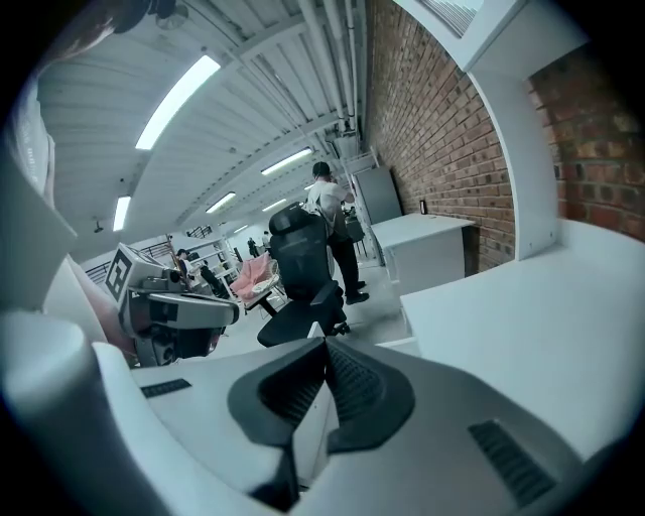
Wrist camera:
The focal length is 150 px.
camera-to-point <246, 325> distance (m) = 2.2
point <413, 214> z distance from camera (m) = 1.7
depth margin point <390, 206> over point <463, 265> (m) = 1.4
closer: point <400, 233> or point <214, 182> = point <400, 233>
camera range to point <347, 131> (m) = 2.5
